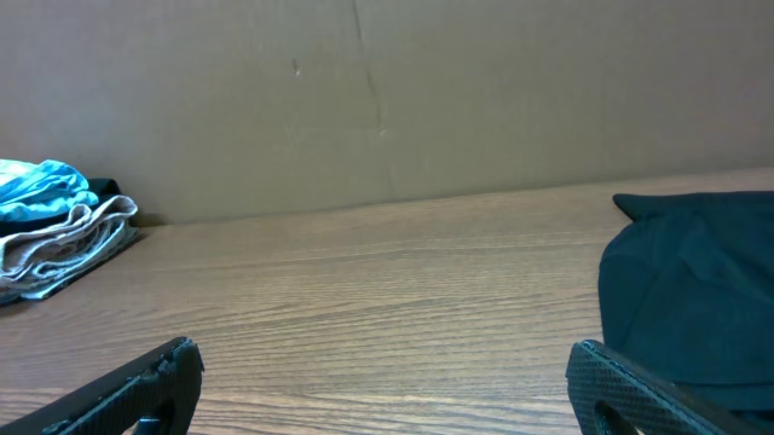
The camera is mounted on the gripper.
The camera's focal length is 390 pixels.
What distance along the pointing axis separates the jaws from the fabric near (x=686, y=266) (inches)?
9.4 in

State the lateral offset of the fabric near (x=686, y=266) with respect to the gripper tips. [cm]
Right: 27.8 cm

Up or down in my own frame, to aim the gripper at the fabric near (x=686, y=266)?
Down

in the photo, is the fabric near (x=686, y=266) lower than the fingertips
No

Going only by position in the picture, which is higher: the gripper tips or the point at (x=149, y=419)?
The gripper tips

